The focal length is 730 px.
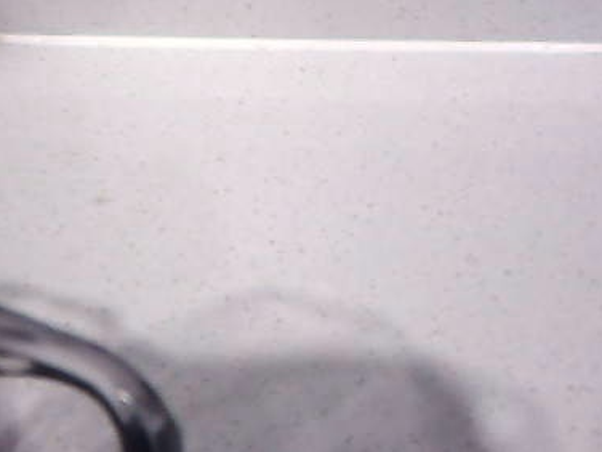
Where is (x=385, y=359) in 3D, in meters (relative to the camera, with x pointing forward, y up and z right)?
(0.187, -0.034, 0.021)

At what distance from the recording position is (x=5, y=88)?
0.25m

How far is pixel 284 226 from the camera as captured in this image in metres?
0.22

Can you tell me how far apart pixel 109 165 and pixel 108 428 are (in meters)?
0.09

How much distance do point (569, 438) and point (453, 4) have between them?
0.16 meters

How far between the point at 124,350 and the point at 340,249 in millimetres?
68

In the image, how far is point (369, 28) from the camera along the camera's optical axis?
0.27m

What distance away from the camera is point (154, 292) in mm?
196

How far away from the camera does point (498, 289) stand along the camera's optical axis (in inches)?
8.06

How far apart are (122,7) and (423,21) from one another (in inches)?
4.38

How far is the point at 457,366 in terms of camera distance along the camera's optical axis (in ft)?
0.61

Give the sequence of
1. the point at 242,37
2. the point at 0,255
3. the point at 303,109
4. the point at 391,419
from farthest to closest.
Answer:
the point at 242,37 → the point at 303,109 → the point at 0,255 → the point at 391,419

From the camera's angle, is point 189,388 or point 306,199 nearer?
point 189,388

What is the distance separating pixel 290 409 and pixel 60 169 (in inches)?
4.30

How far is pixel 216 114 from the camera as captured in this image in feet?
0.82

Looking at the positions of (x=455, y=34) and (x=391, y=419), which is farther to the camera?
(x=455, y=34)

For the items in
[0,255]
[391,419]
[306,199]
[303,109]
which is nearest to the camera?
[391,419]

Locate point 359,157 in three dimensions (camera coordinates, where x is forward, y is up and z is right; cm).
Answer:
(23.8, 2.2, 1.9)

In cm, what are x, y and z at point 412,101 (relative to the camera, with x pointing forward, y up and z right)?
(25.9, 4.4, 3.9)

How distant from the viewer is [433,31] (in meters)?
0.28

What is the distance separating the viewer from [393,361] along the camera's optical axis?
187mm

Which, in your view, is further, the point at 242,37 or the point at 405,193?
the point at 242,37

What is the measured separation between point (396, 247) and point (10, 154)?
12.6 centimetres
